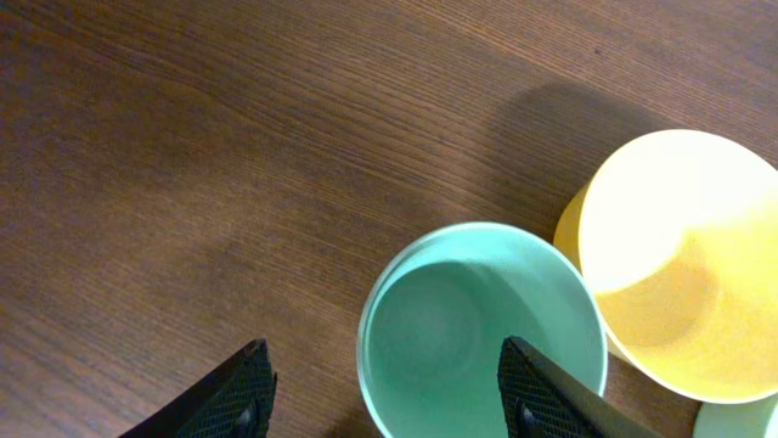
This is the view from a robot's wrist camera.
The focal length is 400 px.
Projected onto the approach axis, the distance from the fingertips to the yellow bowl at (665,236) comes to 0.126 meters.
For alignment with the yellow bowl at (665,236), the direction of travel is right.
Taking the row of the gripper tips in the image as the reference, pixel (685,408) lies below it.
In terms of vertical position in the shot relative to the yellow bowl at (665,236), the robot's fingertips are further down.
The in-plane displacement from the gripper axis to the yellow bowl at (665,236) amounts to 0.157 meters to the right and 0.034 meters down.
